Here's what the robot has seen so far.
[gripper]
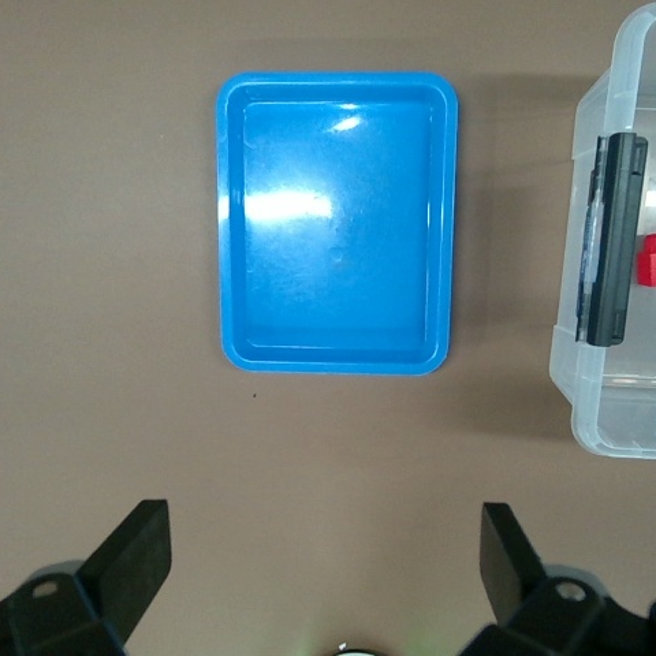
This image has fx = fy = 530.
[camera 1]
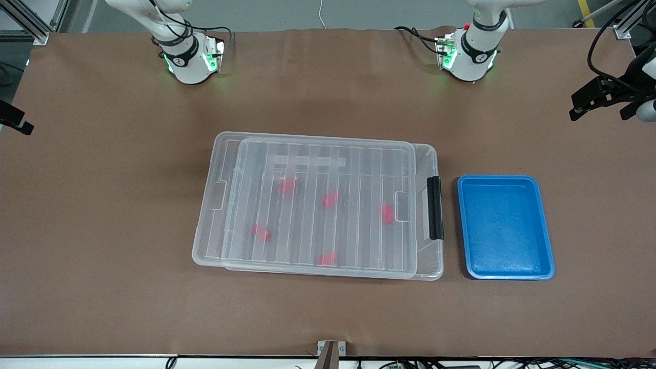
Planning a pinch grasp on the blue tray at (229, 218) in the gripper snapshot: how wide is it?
Roughly 0.26m
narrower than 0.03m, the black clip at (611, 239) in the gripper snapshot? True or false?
False
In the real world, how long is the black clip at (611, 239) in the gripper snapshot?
Roughly 0.18m
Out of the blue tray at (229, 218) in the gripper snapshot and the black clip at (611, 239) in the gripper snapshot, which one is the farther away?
The blue tray
